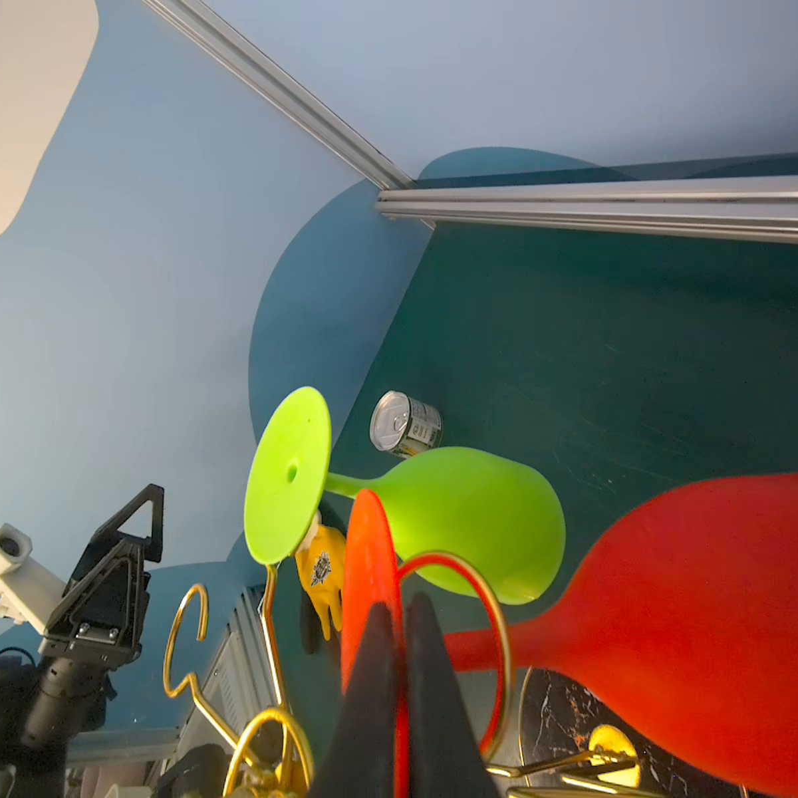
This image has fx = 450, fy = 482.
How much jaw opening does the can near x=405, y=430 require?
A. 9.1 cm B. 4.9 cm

A

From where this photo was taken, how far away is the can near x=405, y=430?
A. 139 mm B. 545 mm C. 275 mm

B

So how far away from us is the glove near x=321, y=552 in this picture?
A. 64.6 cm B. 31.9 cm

A

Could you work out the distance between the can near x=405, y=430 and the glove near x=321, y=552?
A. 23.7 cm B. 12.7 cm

A

